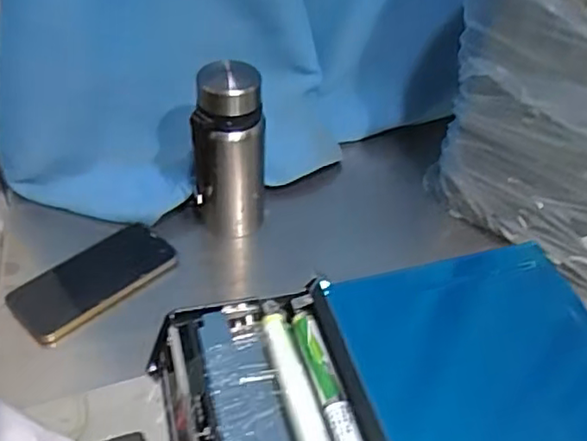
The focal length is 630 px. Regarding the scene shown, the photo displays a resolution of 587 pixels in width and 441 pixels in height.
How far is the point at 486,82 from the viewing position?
0.620 m

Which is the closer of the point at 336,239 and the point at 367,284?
the point at 367,284

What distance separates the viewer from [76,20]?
0.888 metres

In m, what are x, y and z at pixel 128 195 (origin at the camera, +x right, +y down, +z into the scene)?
(-0.187, -0.028, 0.708)

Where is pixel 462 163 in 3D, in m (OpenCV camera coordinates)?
(0.192, -0.064, 0.711)

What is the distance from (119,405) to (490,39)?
470 millimetres

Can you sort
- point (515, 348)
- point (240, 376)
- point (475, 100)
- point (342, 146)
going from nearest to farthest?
1. point (240, 376)
2. point (515, 348)
3. point (475, 100)
4. point (342, 146)

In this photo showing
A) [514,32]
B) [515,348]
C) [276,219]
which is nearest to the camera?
[515,348]

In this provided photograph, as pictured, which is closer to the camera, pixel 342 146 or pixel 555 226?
pixel 555 226

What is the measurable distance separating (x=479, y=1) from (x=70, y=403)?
51.2 centimetres

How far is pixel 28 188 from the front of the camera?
716 mm

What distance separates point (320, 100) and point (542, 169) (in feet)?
1.021

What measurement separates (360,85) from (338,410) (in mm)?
573

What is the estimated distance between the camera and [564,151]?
1.952 feet

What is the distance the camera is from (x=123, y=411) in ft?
1.360

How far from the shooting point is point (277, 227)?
0.757 m

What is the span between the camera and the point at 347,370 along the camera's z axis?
1.235 ft

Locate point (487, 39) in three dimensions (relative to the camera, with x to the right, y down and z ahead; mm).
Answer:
(190, -177, 613)

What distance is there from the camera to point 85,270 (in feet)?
2.131

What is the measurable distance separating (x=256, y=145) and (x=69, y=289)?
238mm

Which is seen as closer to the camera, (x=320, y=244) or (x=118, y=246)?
(x=118, y=246)

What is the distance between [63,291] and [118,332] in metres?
0.081

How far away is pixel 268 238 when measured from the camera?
0.757m
